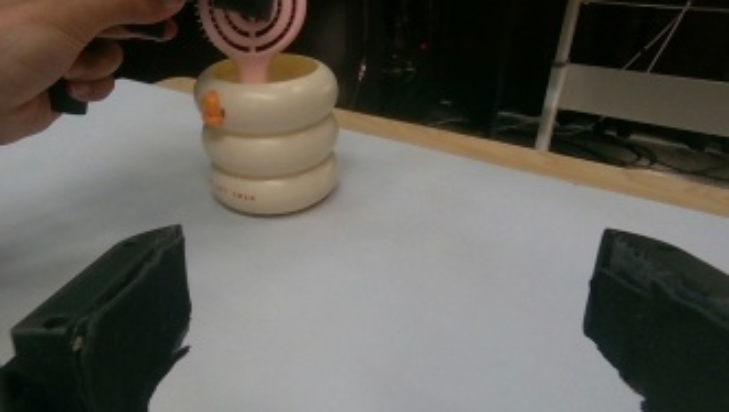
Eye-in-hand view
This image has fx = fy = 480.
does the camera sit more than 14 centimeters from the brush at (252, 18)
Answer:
Yes.
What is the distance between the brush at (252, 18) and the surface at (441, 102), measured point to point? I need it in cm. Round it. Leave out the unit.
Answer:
209
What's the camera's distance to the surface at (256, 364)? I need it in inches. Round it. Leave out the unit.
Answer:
9
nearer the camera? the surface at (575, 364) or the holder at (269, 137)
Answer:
surface at (575, 364)
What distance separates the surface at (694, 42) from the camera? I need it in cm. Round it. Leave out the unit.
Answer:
164
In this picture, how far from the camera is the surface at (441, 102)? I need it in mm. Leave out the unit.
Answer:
2319
